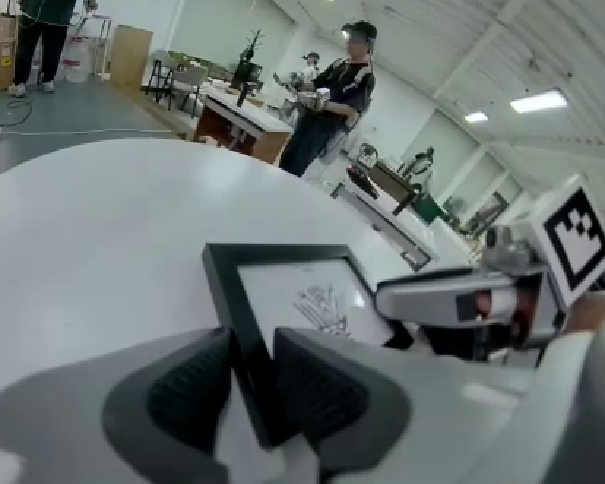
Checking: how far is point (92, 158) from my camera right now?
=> 0.12 meters or so.
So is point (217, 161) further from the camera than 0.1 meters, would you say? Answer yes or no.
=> Yes.
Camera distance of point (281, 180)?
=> Maybe 0.29 meters.
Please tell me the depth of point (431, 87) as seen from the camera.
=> Somewhere near 4.33 meters.
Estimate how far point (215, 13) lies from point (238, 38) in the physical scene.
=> It comes to 0.87 meters.
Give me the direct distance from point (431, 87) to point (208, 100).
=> 5.53 meters or so.
